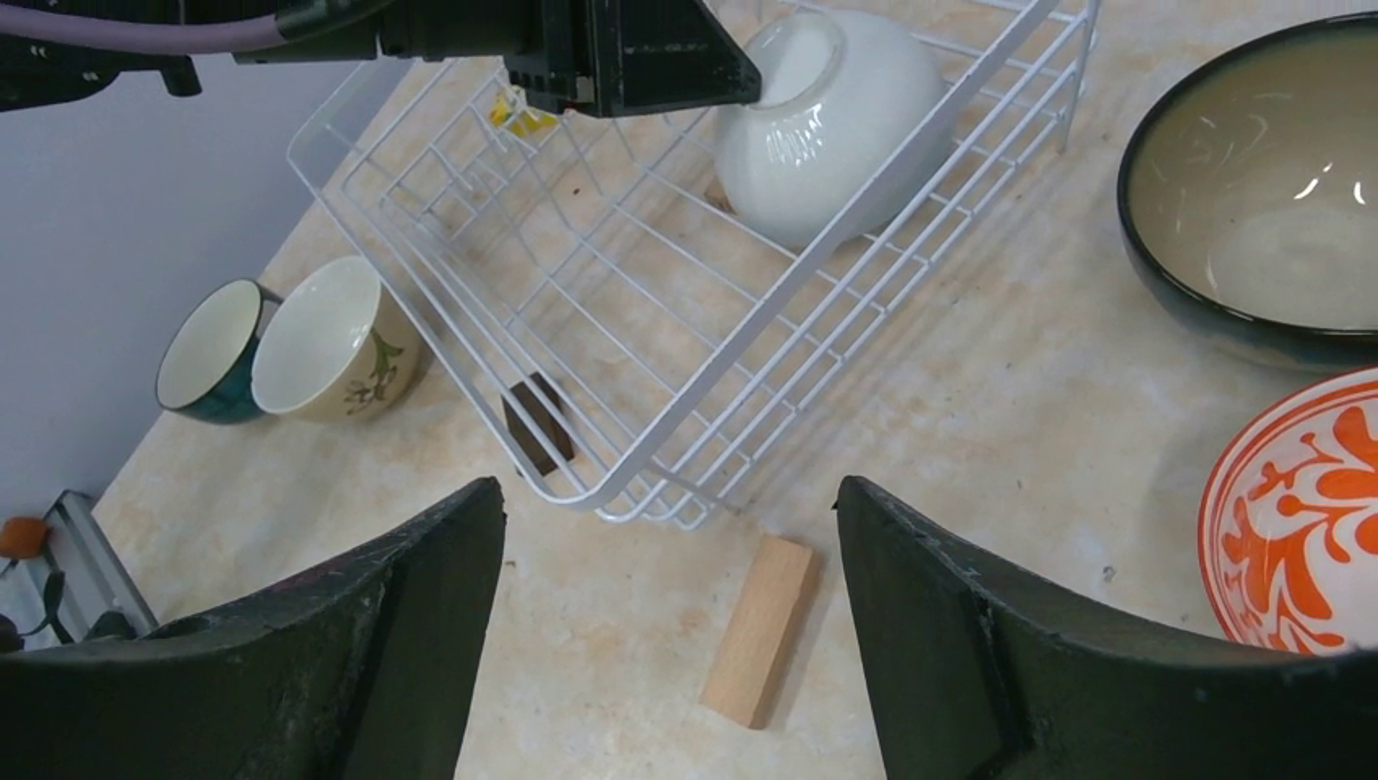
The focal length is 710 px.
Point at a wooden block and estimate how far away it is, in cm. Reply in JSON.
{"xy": [758, 628], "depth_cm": 28.9}
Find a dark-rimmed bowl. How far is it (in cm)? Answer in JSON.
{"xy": [1268, 212], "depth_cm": 26.8}
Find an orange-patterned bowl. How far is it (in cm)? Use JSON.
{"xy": [1300, 520], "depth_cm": 21.8}
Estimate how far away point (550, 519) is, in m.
0.382
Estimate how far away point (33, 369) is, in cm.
61.1
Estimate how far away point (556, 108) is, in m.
0.283
